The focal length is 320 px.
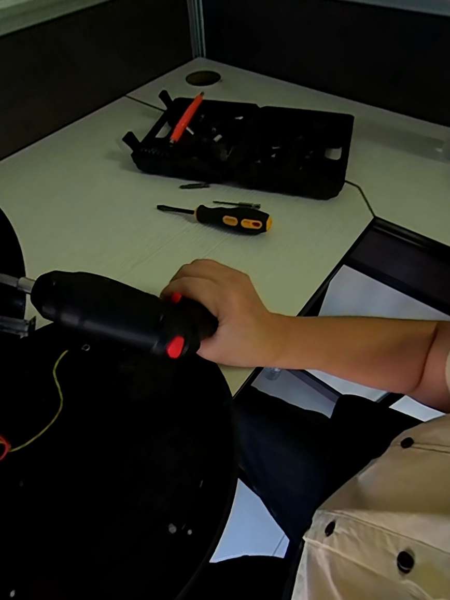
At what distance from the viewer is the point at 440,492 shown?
226 millimetres

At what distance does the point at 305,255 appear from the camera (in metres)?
0.44

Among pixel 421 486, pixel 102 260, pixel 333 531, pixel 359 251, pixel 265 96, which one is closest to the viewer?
pixel 421 486

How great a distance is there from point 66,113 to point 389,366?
3.638ft

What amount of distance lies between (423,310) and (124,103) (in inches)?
28.59

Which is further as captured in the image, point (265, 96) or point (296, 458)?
point (265, 96)

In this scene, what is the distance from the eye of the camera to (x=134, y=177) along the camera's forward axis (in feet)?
1.75

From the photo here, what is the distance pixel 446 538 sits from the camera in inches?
7.63

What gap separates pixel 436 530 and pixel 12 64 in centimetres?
121.0

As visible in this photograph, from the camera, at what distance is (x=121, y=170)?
0.55 metres

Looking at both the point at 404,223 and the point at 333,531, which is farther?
the point at 404,223

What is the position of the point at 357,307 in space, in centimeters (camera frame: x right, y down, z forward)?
(26.6, 1.5, 65.1)

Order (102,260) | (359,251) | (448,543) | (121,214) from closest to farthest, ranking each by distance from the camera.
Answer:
1. (448,543)
2. (102,260)
3. (121,214)
4. (359,251)

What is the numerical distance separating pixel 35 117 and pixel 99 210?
68.3 cm

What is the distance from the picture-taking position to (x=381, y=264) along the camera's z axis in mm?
555

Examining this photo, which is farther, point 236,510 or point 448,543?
point 236,510

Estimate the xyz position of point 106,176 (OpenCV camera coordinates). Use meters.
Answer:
(-0.201, -0.209, 0.547)

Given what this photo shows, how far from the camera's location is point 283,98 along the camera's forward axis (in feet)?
2.33

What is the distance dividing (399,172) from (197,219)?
377 millimetres

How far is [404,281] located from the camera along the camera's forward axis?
21.67 inches

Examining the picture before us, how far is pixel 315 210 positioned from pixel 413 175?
22.3 cm

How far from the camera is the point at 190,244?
45.1cm

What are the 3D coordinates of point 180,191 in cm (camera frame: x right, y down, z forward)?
(-7.1, -17.1, 51.1)
